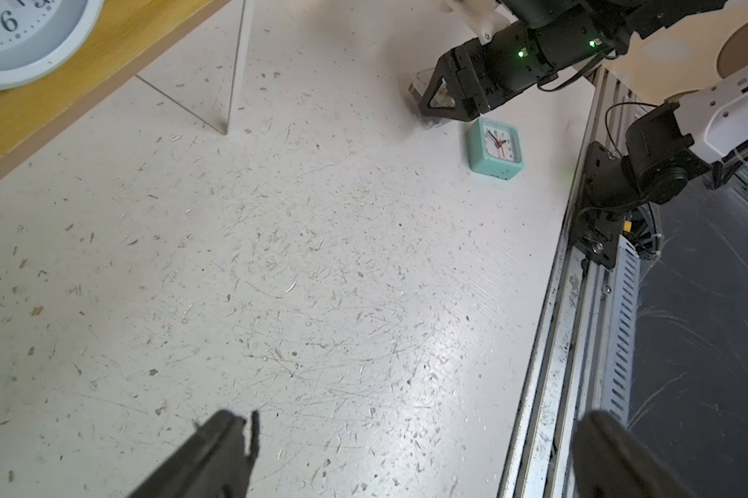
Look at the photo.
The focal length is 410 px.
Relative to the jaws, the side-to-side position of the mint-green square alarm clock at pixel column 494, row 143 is 9.9 centimeters right.
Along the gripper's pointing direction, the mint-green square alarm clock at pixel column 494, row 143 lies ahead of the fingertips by 40.3 centimeters.
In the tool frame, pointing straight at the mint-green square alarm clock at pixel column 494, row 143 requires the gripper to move down.
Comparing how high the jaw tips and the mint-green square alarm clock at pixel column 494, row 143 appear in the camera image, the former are lower.
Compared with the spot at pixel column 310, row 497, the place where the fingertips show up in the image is higher.
